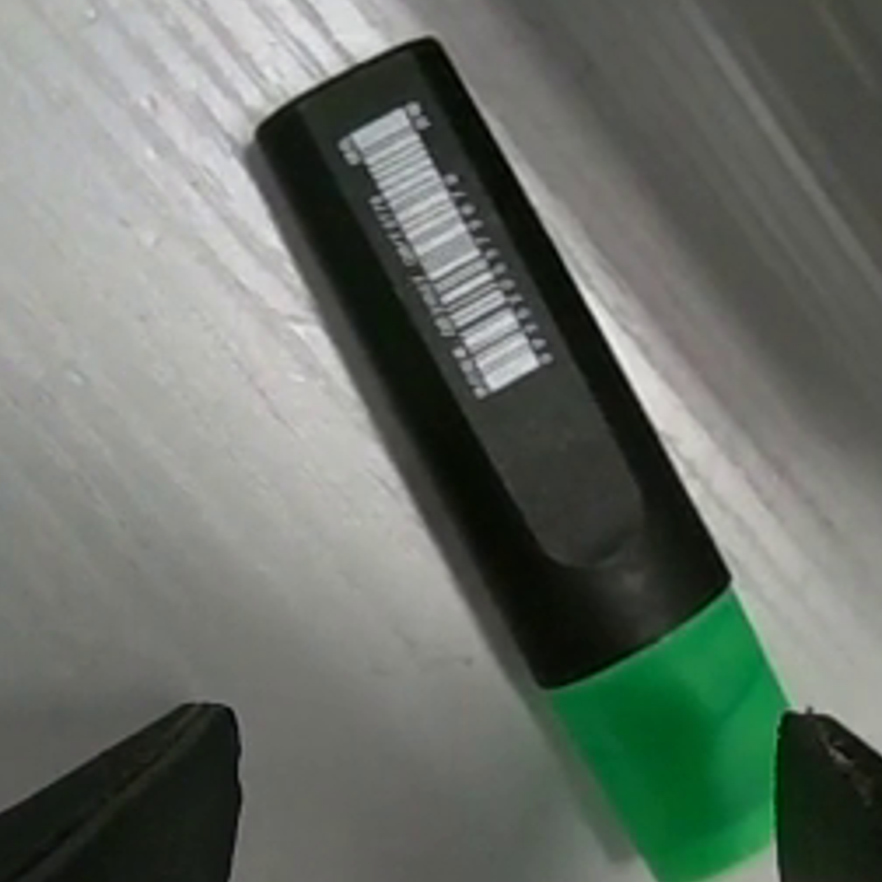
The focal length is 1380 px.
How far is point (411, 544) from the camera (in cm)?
17.0
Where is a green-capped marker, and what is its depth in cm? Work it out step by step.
Location: (446, 271)
Opposite edges: (343, 79), (753, 852)
Size in the image = sqrt((753 - 343)**2 + (852 - 79)**2) = 875 px
Actual size ~ 10.3 cm
Distance from the camera = focal length * actual size / size in the image = 1380 * 10.3 / 875 = 16.2 cm
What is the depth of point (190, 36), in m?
0.154
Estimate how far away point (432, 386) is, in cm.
15.6
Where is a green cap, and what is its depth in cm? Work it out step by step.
Location: (670, 726)
Opposite edges: (611, 796), (782, 700)
Size in the image = sqrt((782 - 611)**2 + (796 - 700)**2) = 196 px
Actual size ~ 2.4 cm
Distance from the camera = focal length * actual size / size in the image = 1380 * 2.4 / 196 = 16.9 cm
